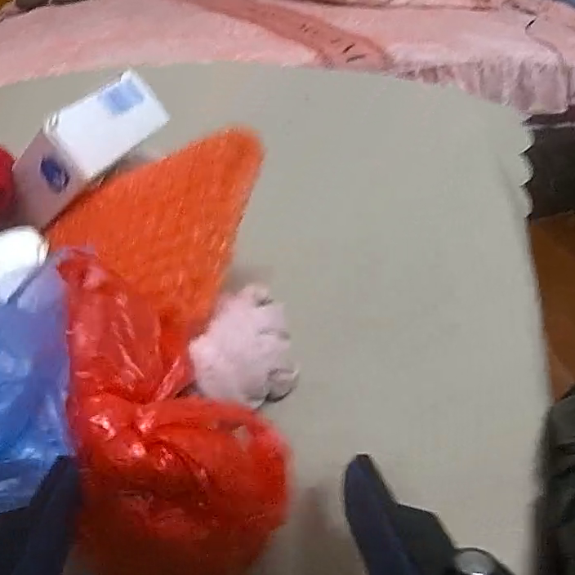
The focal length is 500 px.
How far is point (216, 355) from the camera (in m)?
0.14
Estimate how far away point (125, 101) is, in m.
0.19
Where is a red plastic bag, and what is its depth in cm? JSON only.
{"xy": [187, 479], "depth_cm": 10.5}
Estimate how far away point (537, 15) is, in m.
0.98
